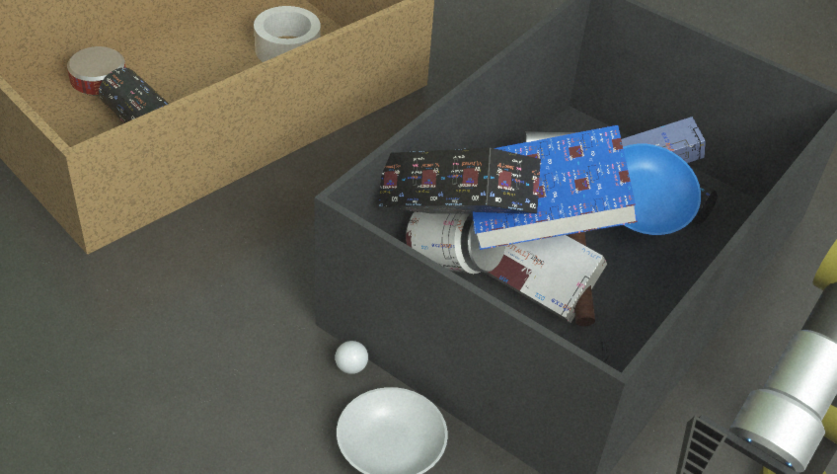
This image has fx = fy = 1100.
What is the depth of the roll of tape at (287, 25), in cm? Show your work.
Real size ≈ 10.8 cm
Edge pixels: (254, 40), (313, 14)
Size in pixels = √((313 − 254)² + (40 − 14)²) = 64 px
Depth = focal length × real size / size in pixels = 1100 × 10.8 / 64 = 185.6 cm
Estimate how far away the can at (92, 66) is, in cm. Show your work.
Real size ≈ 8.4 cm
Edge pixels: (74, 87), (110, 48)
Size in pixels = √((110 − 74)² + (87 − 48)²) = 53 px
Depth = focal length × real size / size in pixels = 1100 × 8.4 / 53 = 174.3 cm
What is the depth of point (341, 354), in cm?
131.3
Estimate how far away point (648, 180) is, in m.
1.507
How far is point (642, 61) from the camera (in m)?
1.592
